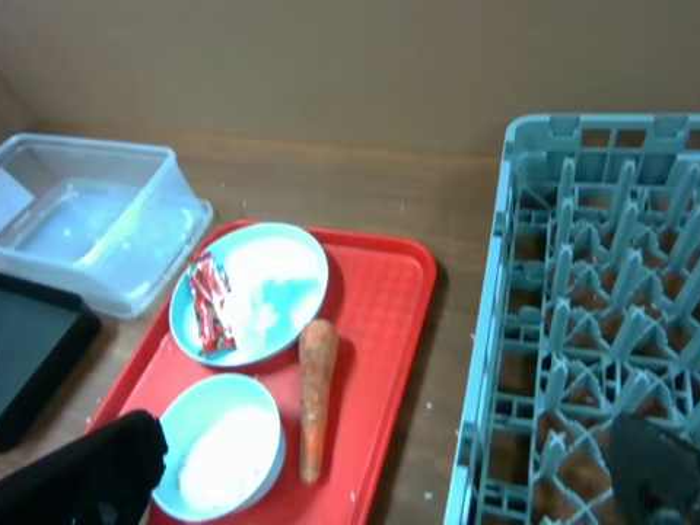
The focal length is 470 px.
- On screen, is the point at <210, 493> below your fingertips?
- yes
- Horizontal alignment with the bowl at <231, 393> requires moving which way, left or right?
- left
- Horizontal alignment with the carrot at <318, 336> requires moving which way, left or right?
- left
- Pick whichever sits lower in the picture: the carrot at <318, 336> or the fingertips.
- the fingertips
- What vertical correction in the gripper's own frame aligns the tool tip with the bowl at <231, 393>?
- down by 0.219 m
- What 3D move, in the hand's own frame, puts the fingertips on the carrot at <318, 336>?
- left by 0.063 m / down by 0.179 m / forward by 0.306 m
